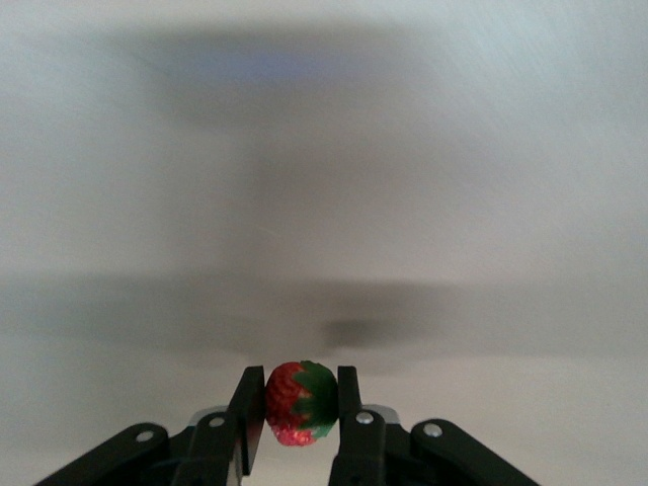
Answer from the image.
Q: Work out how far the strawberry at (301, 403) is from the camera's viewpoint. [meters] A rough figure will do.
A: 0.14
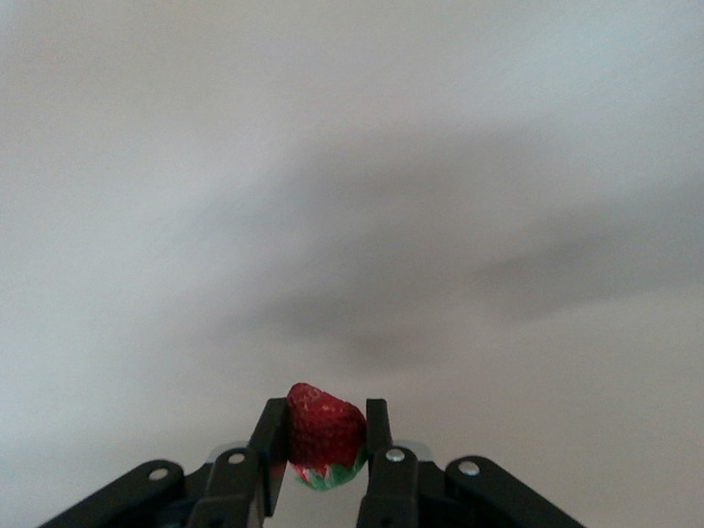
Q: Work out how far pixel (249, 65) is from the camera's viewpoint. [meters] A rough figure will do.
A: 0.24
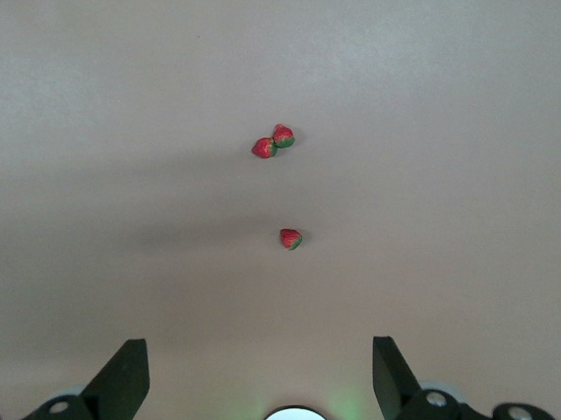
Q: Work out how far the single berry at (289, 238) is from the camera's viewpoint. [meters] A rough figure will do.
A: 0.61
